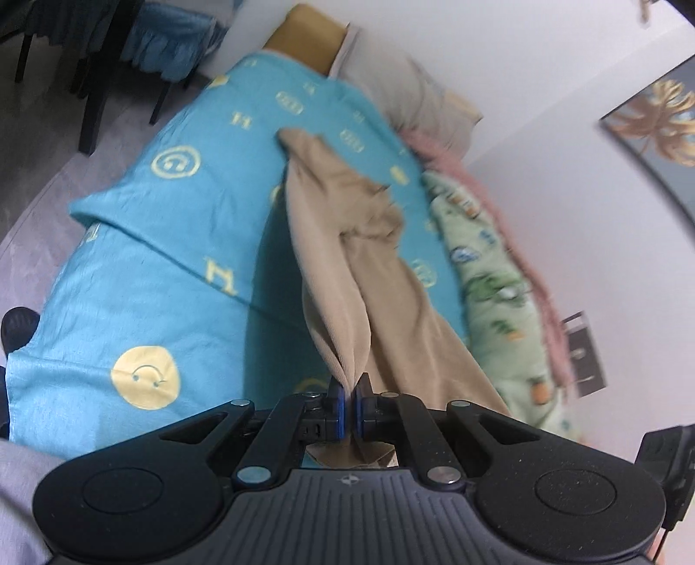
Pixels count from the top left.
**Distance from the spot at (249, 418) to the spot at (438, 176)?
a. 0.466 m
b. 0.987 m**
b. 0.987 m

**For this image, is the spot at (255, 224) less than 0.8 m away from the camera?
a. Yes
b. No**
a. Yes

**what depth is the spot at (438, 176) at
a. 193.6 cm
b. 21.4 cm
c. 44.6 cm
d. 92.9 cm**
d. 92.9 cm

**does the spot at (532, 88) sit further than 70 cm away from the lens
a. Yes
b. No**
a. Yes

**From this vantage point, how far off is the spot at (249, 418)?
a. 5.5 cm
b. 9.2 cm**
b. 9.2 cm

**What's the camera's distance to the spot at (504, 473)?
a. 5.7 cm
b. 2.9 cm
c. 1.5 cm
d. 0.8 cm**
a. 5.7 cm

